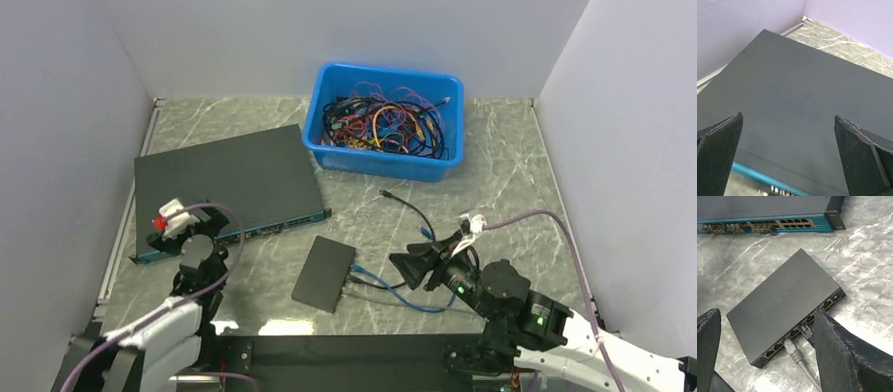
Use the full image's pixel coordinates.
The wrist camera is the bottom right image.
What's the z-distance of the small black box at x=784, y=292 from the camera?
389 millimeters
Please tell me the depth of the switch port at x=779, y=345 as seen from the camera.
368 millimeters
Pixel x=825, y=386 — depth?
118 millimeters
Please report how much more distance separates the camera from pixel x=736, y=279 than from pixel x=797, y=375.
133 millimeters
Less than 300 millimeters between the lens and pixel x=698, y=262? Answer yes or no.
No
Along the viewing direction, how far away is pixel x=820, y=388?
330 millimeters
How much distance separates the camera from pixel x=889, y=247?
375 millimeters
